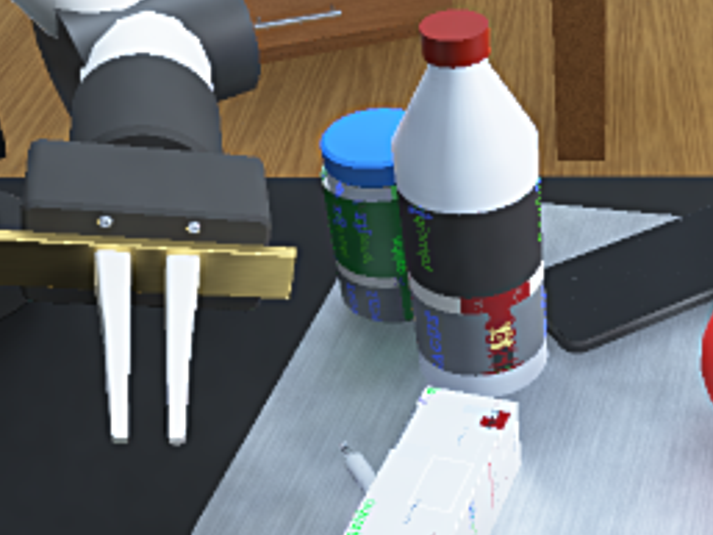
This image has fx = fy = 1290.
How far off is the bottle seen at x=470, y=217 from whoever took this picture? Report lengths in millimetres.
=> Around 580 millimeters.
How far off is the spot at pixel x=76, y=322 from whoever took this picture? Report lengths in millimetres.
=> Around 739 millimeters.
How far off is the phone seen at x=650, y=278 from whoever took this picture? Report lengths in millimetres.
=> Around 692 millimeters.
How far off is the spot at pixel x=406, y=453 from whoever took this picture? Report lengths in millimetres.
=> Around 561 millimeters.
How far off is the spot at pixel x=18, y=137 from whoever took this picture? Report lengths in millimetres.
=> Around 2471 millimeters.
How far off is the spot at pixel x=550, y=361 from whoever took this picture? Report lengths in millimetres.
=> Around 660 millimeters.
